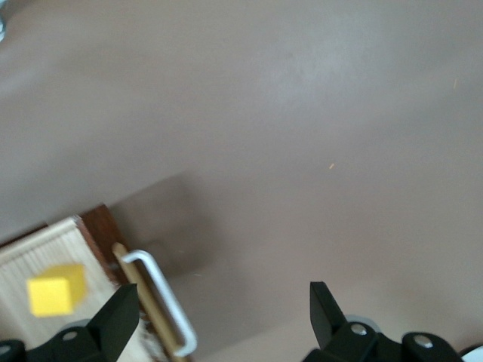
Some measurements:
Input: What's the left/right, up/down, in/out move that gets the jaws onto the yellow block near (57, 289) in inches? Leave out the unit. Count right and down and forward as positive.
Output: (-9.0, +4.1, +8.0)
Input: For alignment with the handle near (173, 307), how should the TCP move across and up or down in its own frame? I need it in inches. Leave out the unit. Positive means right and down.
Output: (-3.4, +5.7)
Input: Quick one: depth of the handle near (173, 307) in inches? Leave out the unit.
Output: 16.2
